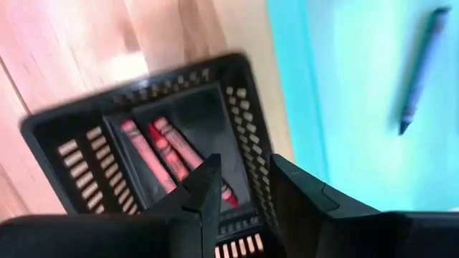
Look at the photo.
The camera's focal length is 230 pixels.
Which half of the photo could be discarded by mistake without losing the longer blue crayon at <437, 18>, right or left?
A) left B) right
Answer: A
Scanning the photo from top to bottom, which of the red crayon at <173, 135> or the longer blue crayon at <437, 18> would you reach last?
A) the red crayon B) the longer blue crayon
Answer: A
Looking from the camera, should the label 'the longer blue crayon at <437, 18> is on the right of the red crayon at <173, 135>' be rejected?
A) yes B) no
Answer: B
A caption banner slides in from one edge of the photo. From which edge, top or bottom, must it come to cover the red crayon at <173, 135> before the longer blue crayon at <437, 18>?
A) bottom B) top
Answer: A
